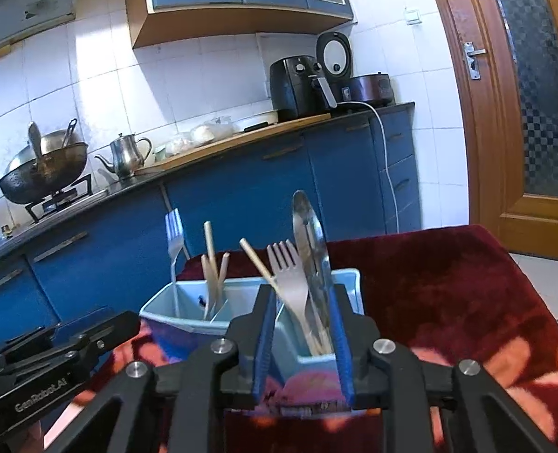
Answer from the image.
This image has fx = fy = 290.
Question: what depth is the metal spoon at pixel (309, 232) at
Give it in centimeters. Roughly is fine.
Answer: Maybe 22 cm.

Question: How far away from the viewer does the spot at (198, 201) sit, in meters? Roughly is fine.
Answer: 0.69 m from the camera.

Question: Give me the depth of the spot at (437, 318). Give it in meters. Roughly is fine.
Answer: About 0.27 m from the camera.

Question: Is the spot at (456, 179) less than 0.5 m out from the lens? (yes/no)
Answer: No.

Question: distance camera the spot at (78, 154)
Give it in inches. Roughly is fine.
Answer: The spot at (78, 154) sits about 25 in away.

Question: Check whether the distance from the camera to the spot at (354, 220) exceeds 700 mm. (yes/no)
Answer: Yes.

